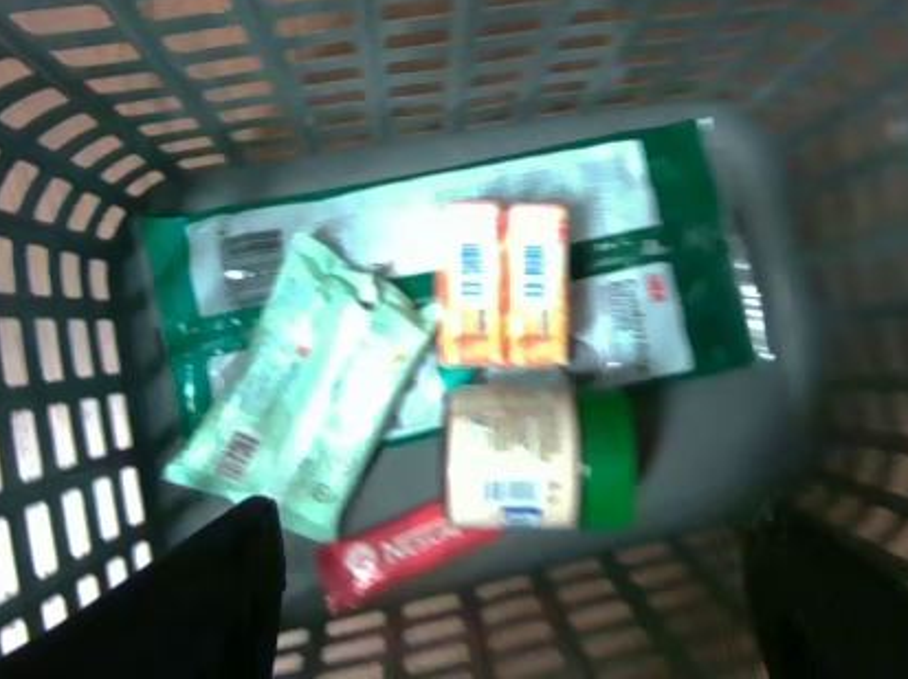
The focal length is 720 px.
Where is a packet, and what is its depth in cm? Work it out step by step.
Location: (282, 440)
Edge pixels: (243, 360), (380, 436)
Span in pixels = √((380 - 243)² + (436 - 360)²) = 157 px
Actual span ≈ 7.4 cm
Distance = focal length · actual span / span in pixels = 720 · 7.4 / 157 = 33.9 cm
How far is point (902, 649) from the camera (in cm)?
6.0
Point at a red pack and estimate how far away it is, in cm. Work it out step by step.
Location: (414, 543)
Edge pixels: (391, 521), (417, 574)
Span in pixels = √((417 - 391)² + (574 - 521)²) = 59 px
Actual span ≈ 2.9 cm
Distance = focal length · actual span / span in pixels = 720 · 2.9 / 59 = 35.4 cm
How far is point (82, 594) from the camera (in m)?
0.281
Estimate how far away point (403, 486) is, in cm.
36.8
